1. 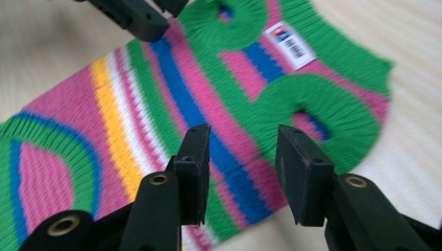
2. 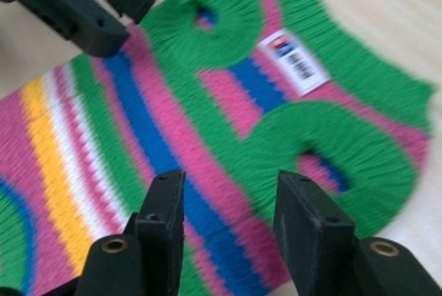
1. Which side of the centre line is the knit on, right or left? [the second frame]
Left
